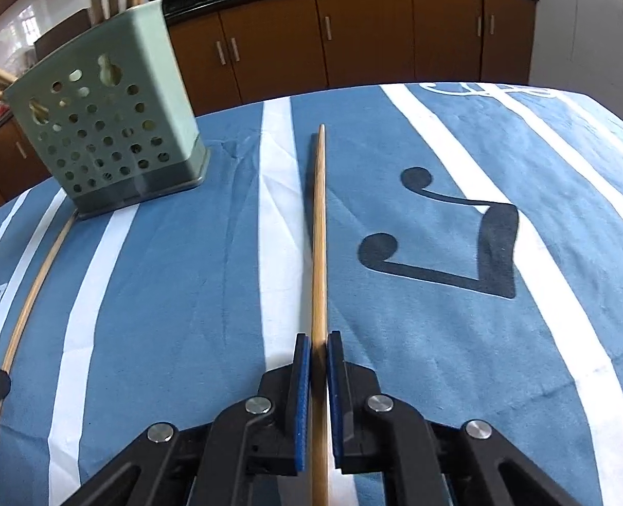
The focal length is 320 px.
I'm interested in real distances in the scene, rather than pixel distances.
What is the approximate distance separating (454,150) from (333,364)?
194 millimetres

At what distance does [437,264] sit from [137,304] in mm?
163

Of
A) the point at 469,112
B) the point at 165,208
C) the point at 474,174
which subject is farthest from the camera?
the point at 469,112

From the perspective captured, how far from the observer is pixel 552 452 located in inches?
3.11

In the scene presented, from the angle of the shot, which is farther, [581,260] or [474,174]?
[474,174]

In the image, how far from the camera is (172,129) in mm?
192

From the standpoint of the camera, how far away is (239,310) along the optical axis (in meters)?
0.15

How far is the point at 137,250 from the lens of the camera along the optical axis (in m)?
0.19

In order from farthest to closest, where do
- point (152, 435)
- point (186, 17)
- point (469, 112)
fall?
point (186, 17), point (469, 112), point (152, 435)

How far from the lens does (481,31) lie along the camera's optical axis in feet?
3.51

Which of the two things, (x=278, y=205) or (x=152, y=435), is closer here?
(x=152, y=435)

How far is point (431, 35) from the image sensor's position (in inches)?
43.14

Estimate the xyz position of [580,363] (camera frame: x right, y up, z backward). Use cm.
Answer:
(12.3, -4.9, -9.9)

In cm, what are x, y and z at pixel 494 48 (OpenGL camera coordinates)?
(88.9, 102.3, -113.4)

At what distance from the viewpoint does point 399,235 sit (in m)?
0.17

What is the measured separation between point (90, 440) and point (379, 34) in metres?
1.46

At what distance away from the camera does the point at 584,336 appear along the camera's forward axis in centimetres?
10.7

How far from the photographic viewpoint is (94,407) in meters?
0.12

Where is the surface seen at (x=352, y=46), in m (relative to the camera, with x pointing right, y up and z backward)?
(0.163, 0.869, -1.120)

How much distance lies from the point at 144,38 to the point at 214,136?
14.1 cm

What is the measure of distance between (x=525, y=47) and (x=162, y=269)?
188.5 centimetres

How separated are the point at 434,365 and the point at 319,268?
0.07 metres

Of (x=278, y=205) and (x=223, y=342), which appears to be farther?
(x=278, y=205)
